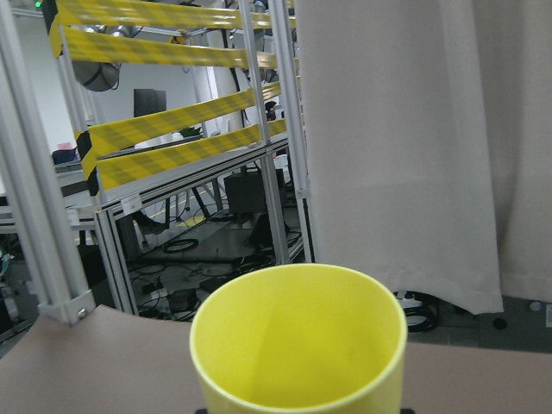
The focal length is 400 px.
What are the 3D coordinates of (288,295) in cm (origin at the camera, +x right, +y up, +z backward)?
(0.5, -3.6, -16.5)

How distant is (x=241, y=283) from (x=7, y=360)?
0.39m

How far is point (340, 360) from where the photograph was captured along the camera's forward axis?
0.17 meters

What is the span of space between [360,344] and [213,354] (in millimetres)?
57

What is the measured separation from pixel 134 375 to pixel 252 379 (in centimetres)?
23.6

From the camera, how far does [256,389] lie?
162 mm

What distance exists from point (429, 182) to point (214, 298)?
48.3 cm

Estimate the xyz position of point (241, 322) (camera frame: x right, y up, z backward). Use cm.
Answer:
(-1.4, -4.5, -15.9)

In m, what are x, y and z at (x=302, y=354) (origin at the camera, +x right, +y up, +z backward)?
(0.011, -0.062, -0.169)

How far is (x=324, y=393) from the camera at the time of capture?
16.8cm

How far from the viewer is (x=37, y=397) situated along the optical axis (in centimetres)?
34.6

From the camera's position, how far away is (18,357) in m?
0.42

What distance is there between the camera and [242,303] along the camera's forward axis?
160mm

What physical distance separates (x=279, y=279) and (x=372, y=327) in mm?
41

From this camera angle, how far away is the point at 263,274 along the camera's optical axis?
0.16 metres

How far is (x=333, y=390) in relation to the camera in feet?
0.55

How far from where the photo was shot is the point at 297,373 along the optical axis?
6.65 inches
